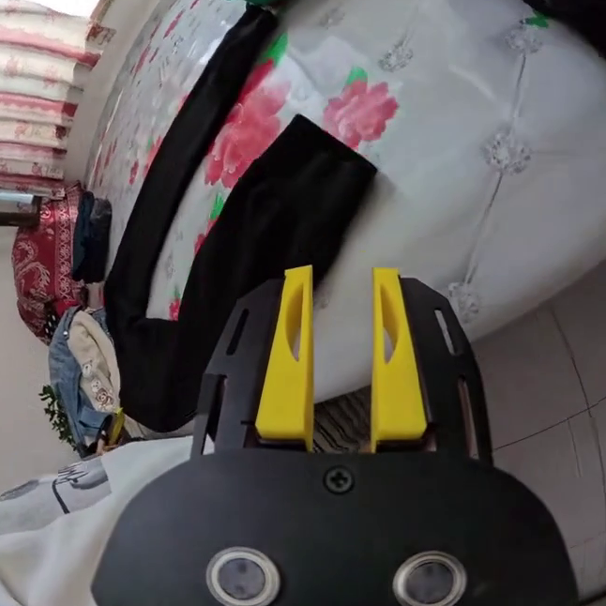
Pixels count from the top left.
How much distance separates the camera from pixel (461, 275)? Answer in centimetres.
17.6 centimeters
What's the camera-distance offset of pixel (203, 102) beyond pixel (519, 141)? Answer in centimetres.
26.4 centimeters
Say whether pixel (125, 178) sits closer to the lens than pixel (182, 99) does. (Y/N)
N
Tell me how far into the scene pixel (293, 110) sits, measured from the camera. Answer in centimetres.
26.5 centimeters
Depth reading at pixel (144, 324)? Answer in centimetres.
58.6 centimeters
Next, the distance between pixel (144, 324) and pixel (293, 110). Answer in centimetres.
56.6 centimeters
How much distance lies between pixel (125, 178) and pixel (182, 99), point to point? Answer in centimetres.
45.4 centimeters
